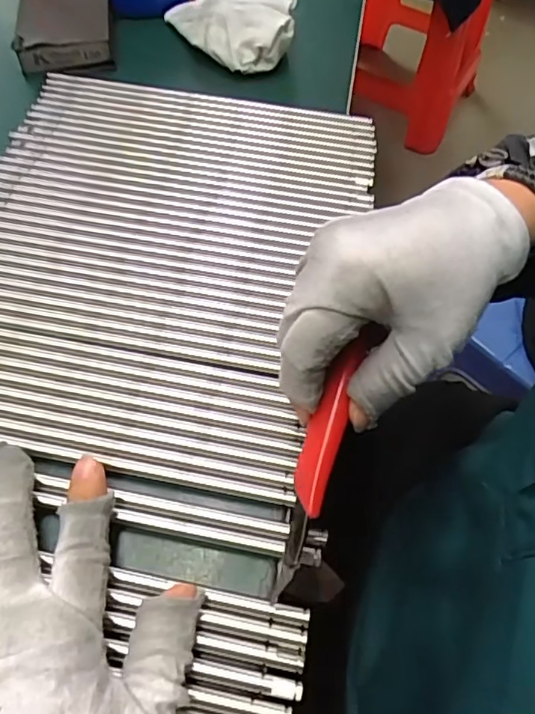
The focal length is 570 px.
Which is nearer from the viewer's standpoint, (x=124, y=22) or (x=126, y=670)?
(x=126, y=670)

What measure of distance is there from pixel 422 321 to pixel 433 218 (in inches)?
1.73

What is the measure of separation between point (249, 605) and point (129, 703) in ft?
0.19

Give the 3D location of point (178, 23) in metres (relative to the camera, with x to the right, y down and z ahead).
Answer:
(-0.072, -0.270, 0.447)

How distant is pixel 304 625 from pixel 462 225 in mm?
175

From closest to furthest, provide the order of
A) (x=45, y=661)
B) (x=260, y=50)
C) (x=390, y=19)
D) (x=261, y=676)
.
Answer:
(x=45, y=661)
(x=261, y=676)
(x=260, y=50)
(x=390, y=19)

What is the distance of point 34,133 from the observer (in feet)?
1.25

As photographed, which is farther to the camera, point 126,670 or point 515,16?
point 515,16

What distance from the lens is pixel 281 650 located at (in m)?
0.23

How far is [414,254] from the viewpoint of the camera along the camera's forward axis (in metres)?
0.22

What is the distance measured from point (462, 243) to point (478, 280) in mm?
16

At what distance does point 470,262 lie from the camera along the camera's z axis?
227mm

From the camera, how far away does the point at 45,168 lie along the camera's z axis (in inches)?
14.48

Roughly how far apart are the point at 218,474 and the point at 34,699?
7.32 inches

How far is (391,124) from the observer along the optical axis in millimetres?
1377

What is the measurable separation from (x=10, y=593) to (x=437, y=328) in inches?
7.58

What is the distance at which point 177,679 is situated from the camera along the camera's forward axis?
0.699 ft

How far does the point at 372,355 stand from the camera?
241mm

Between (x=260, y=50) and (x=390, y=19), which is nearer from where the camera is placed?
(x=260, y=50)

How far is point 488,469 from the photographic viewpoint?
25.6cm

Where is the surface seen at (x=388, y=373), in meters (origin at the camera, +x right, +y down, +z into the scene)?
(0.050, 0.007, 0.237)

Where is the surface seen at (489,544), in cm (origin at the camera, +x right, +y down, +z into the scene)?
(8.8, 7.4, 23.0)

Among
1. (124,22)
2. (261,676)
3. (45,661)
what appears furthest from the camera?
(124,22)
